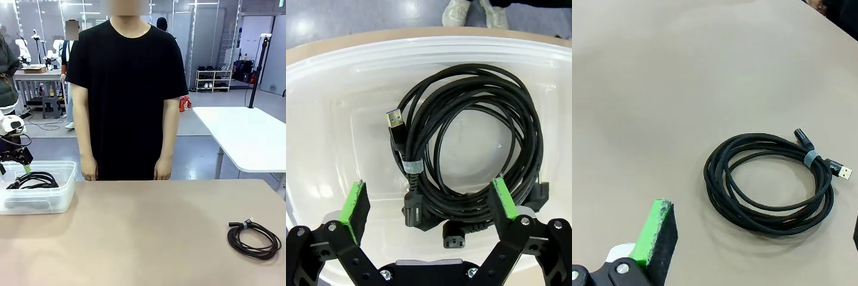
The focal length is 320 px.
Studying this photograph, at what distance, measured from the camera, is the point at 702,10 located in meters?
0.644

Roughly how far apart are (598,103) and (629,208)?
0.578 feet

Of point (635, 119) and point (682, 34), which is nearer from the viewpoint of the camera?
point (635, 119)

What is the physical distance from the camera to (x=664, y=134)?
38.7cm

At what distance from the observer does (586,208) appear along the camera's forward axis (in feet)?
1.017

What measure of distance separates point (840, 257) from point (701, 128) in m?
0.221

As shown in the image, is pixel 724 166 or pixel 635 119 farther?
pixel 635 119

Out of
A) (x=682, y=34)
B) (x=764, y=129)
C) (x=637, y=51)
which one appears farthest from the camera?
(x=682, y=34)

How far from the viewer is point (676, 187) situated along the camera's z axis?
1.097ft

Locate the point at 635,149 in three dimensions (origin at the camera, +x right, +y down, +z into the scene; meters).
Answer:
(-0.094, 0.007, 0.369)

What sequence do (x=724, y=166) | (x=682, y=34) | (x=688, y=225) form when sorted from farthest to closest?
(x=682, y=34), (x=724, y=166), (x=688, y=225)

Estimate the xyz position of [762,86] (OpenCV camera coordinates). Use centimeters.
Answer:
(6.8, -8.2, 46.3)

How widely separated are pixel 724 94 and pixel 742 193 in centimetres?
18.2

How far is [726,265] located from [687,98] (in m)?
0.238

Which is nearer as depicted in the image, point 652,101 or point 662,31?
point 652,101

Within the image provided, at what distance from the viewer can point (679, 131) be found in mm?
392

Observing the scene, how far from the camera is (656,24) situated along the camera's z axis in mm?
590

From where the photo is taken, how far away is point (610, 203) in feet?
1.040

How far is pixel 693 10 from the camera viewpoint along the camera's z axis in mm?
641

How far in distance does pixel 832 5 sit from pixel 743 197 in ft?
2.550

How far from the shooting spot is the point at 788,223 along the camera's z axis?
0.296m

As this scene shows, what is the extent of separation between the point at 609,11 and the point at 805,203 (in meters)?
0.577

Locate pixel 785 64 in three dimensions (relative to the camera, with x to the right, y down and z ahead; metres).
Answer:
(0.116, -0.130, 0.512)
